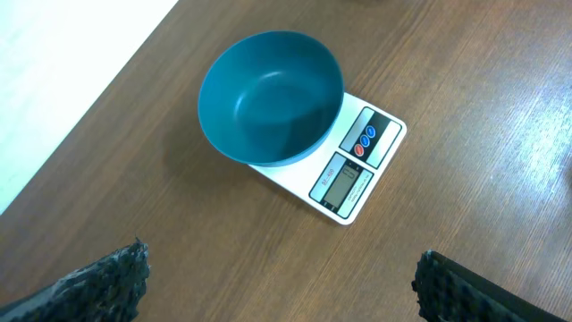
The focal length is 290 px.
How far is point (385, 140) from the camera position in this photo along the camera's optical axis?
14.45 inches

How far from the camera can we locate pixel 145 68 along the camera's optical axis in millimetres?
515

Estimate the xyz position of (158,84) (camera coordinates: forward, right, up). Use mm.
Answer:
(497, -220, 132)

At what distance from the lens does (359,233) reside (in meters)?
0.36

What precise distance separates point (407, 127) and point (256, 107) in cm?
20.4

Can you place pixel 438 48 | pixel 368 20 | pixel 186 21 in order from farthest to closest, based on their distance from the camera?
pixel 186 21
pixel 368 20
pixel 438 48

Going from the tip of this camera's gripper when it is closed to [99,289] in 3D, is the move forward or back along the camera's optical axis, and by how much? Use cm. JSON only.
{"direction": "back", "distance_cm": 2.4}

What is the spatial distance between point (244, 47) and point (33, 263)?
1.483 ft

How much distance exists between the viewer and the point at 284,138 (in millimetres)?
375

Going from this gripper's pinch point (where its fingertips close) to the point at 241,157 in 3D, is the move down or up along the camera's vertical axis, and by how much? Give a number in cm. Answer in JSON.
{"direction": "up", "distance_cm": 3.8}

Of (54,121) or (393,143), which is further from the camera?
(54,121)

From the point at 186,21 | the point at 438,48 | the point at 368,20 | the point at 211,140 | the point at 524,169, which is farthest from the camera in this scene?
the point at 186,21

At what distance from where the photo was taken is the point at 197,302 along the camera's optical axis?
36.9cm

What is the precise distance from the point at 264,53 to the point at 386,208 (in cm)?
24.9

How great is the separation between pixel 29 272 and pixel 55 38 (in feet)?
1.16

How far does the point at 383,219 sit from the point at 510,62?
273 mm

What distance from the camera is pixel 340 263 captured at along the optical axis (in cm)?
34.9

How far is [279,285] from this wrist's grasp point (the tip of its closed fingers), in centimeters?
28.6

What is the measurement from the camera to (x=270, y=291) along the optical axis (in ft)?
1.17

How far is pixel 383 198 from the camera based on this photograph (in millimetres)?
362

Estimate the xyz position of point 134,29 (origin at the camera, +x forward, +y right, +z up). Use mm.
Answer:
(511, -270, 235)

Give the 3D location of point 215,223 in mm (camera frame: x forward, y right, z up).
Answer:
(397, -97, -84)

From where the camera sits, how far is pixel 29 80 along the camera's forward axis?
1.388ft

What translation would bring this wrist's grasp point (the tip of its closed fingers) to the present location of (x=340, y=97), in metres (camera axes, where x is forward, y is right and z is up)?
(0.216, 0.058, 0.103)

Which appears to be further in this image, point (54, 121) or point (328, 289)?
point (54, 121)

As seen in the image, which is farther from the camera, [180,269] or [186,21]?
[186,21]

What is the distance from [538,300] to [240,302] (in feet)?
1.07
